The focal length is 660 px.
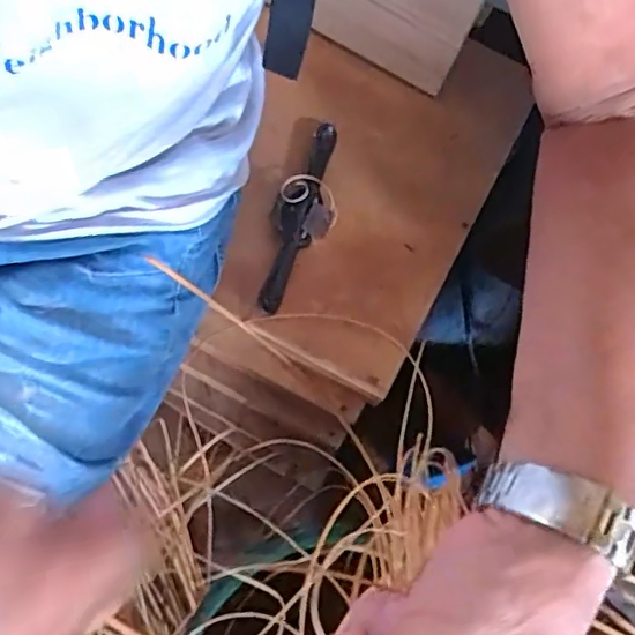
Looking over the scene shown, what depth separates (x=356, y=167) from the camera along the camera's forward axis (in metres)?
0.658

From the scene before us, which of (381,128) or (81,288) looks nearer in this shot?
(81,288)

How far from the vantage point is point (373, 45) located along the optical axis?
660 millimetres

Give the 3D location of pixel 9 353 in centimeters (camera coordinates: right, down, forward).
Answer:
(-22.9, 2.7, 48.8)

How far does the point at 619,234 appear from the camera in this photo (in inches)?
11.90

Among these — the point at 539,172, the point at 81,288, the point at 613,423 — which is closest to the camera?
the point at 613,423

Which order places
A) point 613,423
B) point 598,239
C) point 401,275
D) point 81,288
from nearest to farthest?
point 613,423
point 598,239
point 81,288
point 401,275

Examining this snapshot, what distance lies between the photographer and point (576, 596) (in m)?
0.238

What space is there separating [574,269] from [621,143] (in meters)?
0.067

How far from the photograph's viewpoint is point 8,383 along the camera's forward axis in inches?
19.43

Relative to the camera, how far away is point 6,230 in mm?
478

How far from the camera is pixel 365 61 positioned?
67.0 centimetres

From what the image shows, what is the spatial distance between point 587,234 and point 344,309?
0.321 metres

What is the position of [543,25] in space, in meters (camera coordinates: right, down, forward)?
(0.097, -0.125, 0.281)

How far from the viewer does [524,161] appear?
72.9cm

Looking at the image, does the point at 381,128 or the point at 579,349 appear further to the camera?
the point at 381,128

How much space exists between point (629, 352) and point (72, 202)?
0.369 m

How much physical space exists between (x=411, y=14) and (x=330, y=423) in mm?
423

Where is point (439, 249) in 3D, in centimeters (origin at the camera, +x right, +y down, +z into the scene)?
(12.0, -6.7, 64.6)

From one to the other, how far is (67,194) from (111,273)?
0.071m

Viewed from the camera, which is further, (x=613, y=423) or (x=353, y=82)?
(x=353, y=82)

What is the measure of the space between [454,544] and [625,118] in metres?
0.217

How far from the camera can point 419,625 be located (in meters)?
0.239
